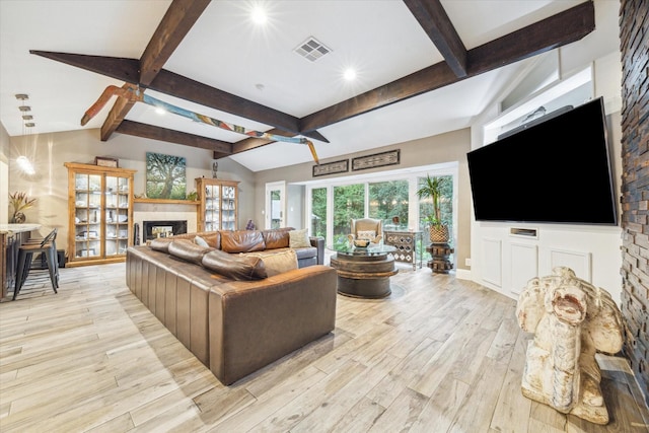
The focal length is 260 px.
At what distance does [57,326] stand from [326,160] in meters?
5.43

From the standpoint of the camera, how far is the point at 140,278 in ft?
10.3

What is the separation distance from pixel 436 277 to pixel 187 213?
6321 millimetres

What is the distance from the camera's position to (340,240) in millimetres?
4523

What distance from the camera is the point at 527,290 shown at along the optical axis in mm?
1721

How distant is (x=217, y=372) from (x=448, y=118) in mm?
4510

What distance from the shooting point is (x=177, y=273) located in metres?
2.16

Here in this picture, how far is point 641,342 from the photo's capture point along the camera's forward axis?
67.4 inches

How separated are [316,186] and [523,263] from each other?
5481 mm

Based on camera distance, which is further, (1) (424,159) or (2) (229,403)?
(1) (424,159)

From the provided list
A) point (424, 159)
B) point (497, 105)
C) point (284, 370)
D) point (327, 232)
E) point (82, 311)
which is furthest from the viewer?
point (327, 232)

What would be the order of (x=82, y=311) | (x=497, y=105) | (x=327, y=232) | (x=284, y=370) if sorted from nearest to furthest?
(x=284, y=370)
(x=82, y=311)
(x=497, y=105)
(x=327, y=232)

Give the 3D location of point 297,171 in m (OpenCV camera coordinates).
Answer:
(-0.76, -1.26, 7.38)

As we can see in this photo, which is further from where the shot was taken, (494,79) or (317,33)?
(494,79)

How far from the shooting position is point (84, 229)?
550 centimetres

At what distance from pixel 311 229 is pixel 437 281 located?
447 cm

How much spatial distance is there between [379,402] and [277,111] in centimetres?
433

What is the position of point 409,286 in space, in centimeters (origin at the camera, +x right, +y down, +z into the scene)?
(128, 106, 396)

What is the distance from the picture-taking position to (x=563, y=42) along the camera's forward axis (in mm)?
2311

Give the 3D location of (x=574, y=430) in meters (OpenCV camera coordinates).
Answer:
(1.32, 1.13, 1.38)

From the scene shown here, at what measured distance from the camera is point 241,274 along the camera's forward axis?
6.14 feet

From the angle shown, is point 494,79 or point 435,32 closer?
point 435,32

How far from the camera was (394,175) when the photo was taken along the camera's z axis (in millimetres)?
5871
